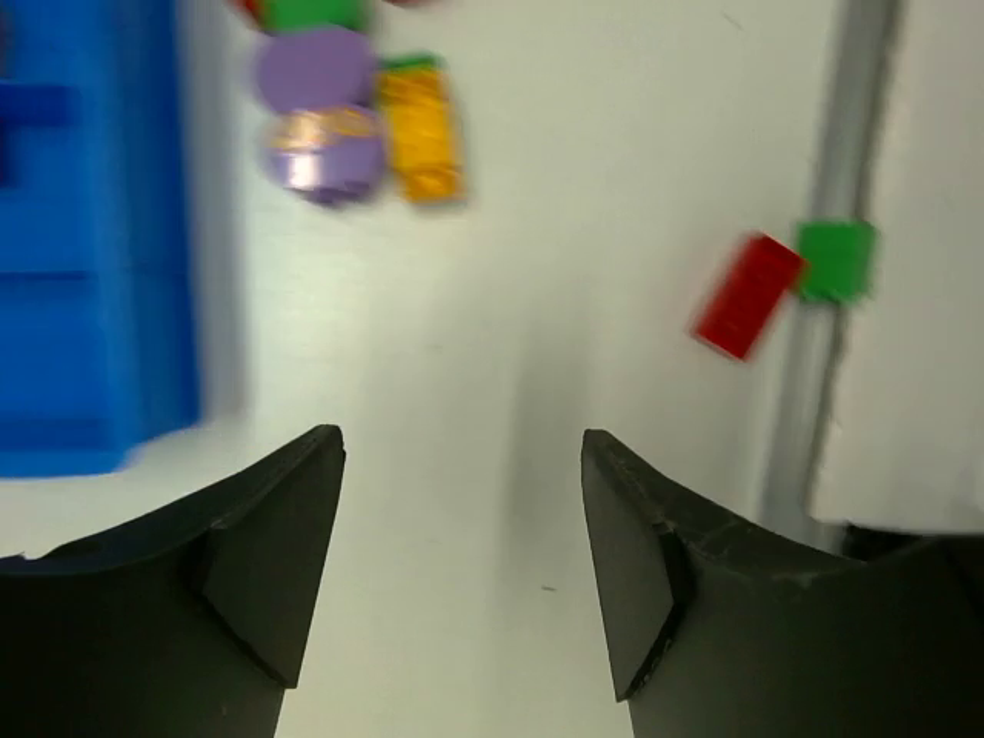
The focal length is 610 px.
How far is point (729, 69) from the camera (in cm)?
33.3
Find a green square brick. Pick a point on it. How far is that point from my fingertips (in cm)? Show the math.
Where the fingertips would meet: at (458, 442), depth ~ 14.9 cm
Green square brick: at (838, 249), depth ~ 32.8 cm
Ahead = object depth - fingertip depth = 32.8 - 14.9 = 17.9 cm
Right of the fingertips ~ 20.2 cm
Down from the fingertips ~ -8.5 cm
Total distance = sqrt(ahead**2 + right**2 + down**2) = sqrt(17.9**2 + 20.2**2 + (-8.5)**2) = 28.3 cm
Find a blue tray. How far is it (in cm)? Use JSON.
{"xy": [59, 357], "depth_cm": 33.5}
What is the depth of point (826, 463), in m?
0.35
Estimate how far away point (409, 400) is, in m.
0.35
